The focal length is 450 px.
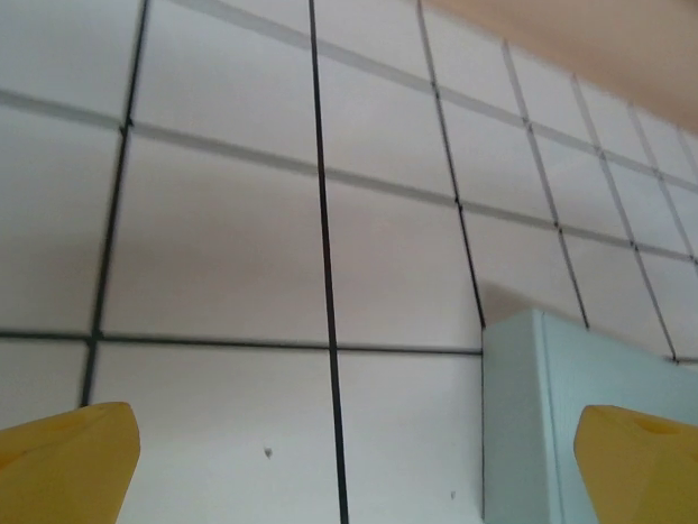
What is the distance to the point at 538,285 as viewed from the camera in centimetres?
30.1

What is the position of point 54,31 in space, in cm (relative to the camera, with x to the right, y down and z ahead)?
(-13.8, -10.8, 20.7)

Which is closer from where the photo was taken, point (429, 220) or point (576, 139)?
point (429, 220)

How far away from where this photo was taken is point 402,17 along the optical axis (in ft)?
1.162

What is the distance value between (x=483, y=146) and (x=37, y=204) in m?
0.284

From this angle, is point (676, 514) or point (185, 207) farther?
point (185, 207)

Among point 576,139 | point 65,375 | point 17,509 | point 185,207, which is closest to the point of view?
point 17,509

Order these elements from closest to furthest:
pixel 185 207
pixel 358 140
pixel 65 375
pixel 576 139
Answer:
pixel 65 375 → pixel 185 207 → pixel 358 140 → pixel 576 139

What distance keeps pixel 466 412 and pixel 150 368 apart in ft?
0.510

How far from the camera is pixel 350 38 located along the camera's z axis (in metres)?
0.311

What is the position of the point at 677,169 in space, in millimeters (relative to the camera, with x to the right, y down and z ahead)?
(373, -105, 499)

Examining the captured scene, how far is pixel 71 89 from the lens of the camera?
7.88 inches

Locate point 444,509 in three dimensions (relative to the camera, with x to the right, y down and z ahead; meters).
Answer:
(0.045, 0.115, 0.204)

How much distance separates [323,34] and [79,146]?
7.09 inches

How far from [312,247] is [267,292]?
0.036 meters

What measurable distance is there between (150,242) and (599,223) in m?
0.349

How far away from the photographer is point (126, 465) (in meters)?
0.091

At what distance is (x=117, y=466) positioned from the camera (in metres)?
0.087

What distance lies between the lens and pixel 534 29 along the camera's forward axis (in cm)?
44.5

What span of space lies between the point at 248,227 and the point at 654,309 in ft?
1.106

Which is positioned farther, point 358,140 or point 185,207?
point 358,140

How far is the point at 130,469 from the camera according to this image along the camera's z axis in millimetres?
92

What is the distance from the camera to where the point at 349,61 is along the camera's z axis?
0.301 metres
